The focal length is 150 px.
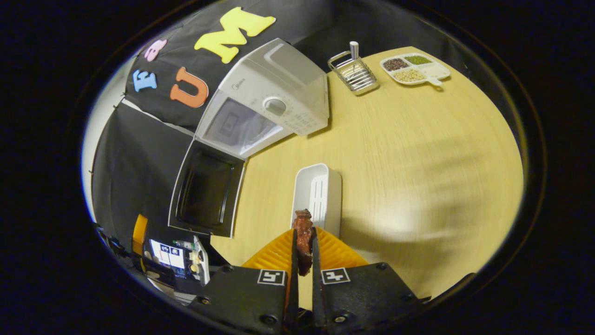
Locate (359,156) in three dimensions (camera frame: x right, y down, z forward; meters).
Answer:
(0.104, -0.030, 0.248)

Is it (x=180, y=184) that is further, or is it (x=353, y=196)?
(x=180, y=184)

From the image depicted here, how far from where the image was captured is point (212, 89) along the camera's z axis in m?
0.605

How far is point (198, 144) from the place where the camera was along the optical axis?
42.9 centimetres

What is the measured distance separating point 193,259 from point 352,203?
4.904 ft

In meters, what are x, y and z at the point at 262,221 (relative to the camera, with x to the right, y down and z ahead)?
(-0.101, 0.151, 0.368)

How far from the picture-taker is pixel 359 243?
0.186 meters

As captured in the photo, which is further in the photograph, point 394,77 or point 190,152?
point 190,152

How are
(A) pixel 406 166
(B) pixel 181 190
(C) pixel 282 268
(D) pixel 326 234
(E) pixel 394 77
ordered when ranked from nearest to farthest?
1. (C) pixel 282 268
2. (D) pixel 326 234
3. (A) pixel 406 166
4. (E) pixel 394 77
5. (B) pixel 181 190

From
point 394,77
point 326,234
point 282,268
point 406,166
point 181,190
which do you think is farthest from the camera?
point 181,190

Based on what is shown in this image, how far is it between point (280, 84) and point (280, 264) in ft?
0.886

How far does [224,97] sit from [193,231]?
463 millimetres

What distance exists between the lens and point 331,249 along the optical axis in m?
0.097

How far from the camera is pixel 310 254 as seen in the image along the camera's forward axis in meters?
0.098

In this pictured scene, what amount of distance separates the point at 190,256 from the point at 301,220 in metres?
1.495

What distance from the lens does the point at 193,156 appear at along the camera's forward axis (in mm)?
415

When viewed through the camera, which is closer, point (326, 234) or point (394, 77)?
point (326, 234)

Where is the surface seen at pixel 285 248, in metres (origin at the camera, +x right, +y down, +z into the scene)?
(-0.011, 0.068, 0.100)

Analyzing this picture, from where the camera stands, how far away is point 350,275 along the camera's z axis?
0.058 metres

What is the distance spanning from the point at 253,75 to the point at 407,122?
0.896ft

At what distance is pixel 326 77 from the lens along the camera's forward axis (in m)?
0.415

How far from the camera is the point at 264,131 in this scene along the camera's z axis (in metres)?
0.457

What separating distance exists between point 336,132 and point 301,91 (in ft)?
0.405
